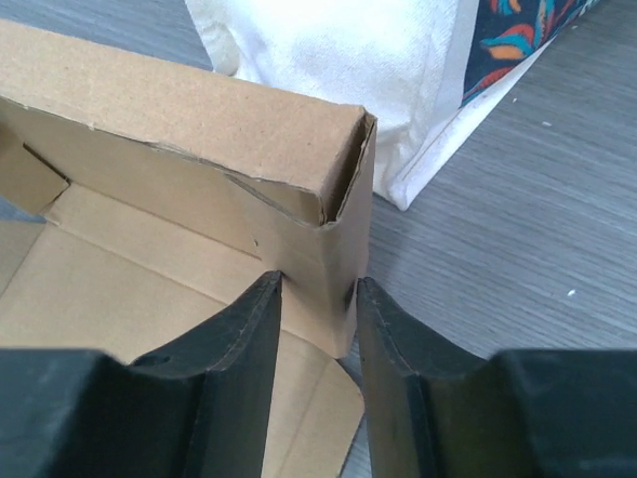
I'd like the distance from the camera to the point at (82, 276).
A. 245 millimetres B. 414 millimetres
A.
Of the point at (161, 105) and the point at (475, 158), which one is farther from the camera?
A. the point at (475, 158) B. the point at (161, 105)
A.
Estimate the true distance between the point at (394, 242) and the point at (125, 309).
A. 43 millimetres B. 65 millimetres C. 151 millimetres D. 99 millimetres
C.
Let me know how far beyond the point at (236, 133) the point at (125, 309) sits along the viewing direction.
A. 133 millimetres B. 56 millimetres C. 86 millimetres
A.
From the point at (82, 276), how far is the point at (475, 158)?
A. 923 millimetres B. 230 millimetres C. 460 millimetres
B.
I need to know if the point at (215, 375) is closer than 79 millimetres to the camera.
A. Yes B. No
A.
